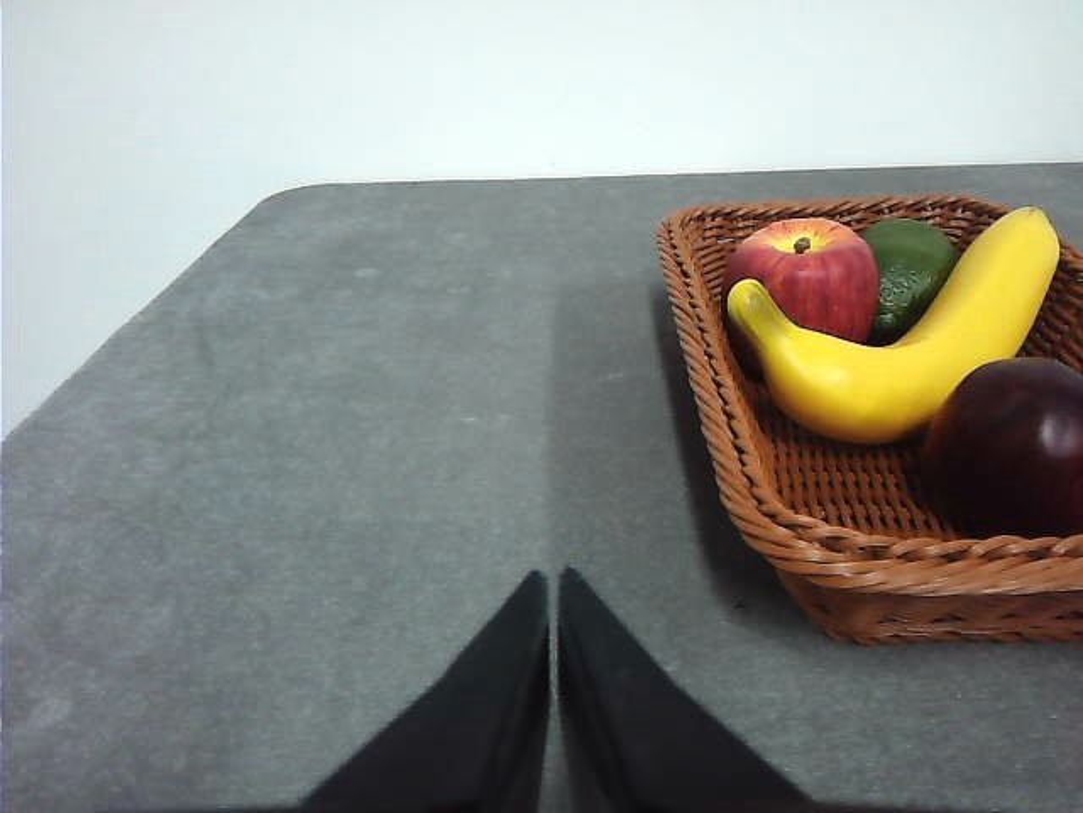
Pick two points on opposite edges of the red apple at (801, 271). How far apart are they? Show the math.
Real span ~ 6.6 cm
Edge pixels: (731, 256), (878, 288)
Apparent span = sqrt((878 - 731)**2 + (288 - 256)**2) = 150 px
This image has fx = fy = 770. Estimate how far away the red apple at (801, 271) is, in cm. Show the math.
Distance from the camera = focal length * real span / apparent span = 770 * 6.6 / 150 = 33.9 cm
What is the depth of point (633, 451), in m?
0.348
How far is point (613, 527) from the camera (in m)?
0.306
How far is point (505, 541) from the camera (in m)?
0.303
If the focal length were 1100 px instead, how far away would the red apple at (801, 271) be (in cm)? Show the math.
Distance from the camera = focal length * real span / apparent span = 1100 * 6.6 / 150 = 48.4 cm
